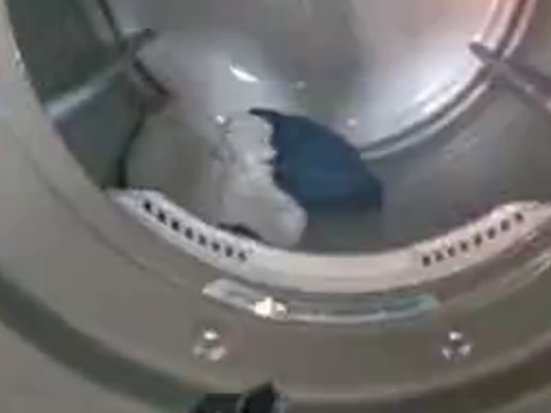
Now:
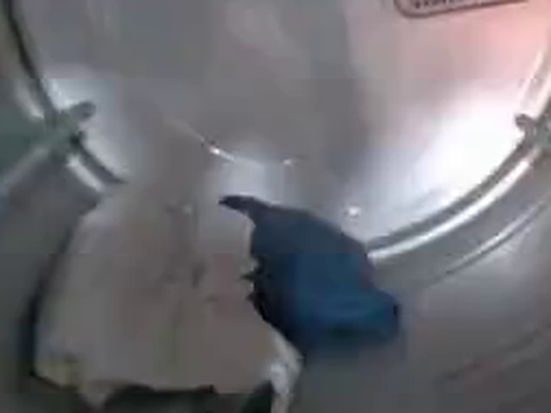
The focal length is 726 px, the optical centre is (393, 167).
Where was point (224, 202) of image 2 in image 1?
[251, 111]
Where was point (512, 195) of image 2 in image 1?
[474, 110]
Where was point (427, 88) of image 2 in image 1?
[408, 26]
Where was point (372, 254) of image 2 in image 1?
[366, 155]
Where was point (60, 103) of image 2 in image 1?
[124, 31]
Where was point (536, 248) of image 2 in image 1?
[487, 146]
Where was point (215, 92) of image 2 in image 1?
[243, 28]
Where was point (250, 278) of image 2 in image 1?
[272, 164]
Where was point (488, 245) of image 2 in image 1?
[453, 146]
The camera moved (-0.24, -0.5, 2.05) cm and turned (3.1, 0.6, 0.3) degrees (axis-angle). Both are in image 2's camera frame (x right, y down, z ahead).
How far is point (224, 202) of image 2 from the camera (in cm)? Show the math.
Match in image 1: (251, 111)
Lens distortion: small
Corrected for the turn = (251, 111) rotated by (-3.1, -0.6, -0.3) degrees = (243, 151)
Disparity in y = 151 - 202 = -51 px
Pixels from centre = 151 - 167 = -16 px
Depth = (focal length * move down - pixels from centre * move ahead) / disparity = (726 * (-0.5) - (-16) * 2.05) / (-51) = (-363 - (-32.8)) / (-51) = -330.2 / (-51) = 6.5 cm
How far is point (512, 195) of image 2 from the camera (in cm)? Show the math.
Match in image 1: (474, 110)
Lens distortion: small
Corrected for the turn = (474, 110) rotated by (-3.1, -0.6, -0.3) degrees = (466, 149)
Disparity in x = 466 - 512 = -46 px
Pixels from centre = 466 - 393 = 73 px
Depth = (focal length * move right - pixels from centre * move ahead) / disparity = (726 * (-0.24) - 73 * 2.05) / (-46) = (-174.24 - 149.65) / (-46) = -323.89 / (-46) = 7.0 cm
